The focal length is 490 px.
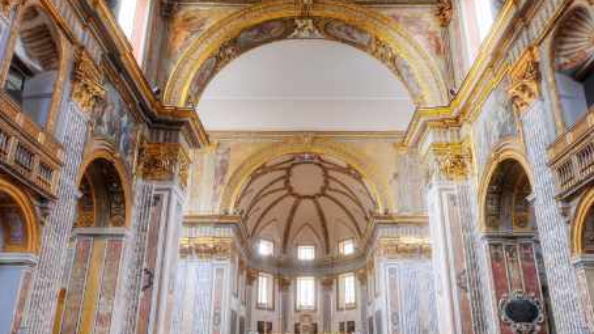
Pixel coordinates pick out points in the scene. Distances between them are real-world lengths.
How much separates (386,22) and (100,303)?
11.6m

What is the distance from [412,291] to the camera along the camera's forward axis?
22.6 metres

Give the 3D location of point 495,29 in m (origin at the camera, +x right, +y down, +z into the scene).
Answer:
(4.48, -3.07, 11.33)

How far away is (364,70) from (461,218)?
28.8 feet

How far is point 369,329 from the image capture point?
2915 centimetres

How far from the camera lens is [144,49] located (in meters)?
14.1

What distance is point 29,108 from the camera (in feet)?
30.0

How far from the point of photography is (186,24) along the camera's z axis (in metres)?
15.8

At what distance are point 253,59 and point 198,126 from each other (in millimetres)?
5370

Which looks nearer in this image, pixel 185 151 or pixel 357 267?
pixel 185 151

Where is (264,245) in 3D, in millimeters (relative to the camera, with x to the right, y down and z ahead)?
(-2249, 5585, 34558)

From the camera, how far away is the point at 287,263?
35.1 metres

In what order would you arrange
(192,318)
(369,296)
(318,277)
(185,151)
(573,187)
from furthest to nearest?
1. (318,277)
2. (369,296)
3. (192,318)
4. (185,151)
5. (573,187)

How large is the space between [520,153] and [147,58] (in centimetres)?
1001

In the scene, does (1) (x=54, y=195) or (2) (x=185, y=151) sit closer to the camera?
(1) (x=54, y=195)

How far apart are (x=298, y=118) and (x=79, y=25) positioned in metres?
14.4

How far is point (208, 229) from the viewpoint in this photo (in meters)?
23.5

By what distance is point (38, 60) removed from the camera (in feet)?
31.1

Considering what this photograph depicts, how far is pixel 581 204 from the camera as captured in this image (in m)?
7.99

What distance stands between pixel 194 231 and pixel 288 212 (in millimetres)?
12173

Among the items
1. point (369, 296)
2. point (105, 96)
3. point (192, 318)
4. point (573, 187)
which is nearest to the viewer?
point (573, 187)

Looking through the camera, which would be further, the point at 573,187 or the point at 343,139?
the point at 343,139

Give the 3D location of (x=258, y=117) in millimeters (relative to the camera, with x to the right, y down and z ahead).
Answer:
(-1820, -2314, 23752)
